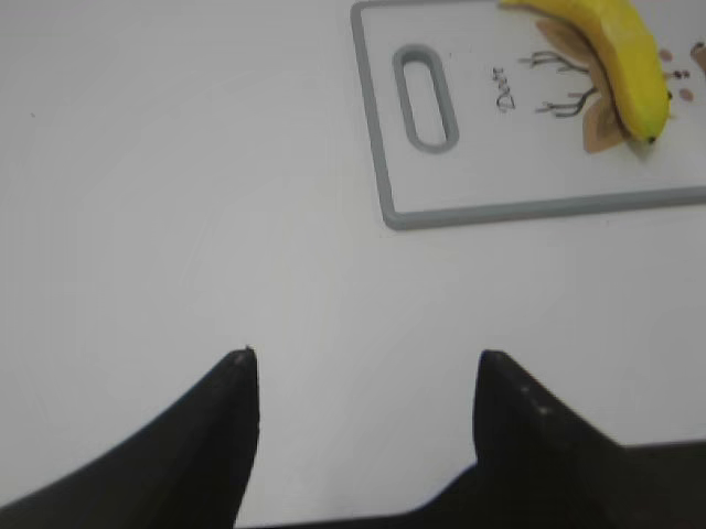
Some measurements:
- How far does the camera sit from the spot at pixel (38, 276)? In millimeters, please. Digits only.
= 360
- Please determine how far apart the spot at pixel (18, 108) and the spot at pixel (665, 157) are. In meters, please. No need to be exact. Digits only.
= 0.50
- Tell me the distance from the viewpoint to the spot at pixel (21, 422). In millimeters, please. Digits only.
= 316
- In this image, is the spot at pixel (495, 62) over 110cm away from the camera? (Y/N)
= N
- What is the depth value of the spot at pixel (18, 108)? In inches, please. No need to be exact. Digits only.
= 17
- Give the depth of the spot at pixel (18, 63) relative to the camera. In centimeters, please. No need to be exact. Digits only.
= 45
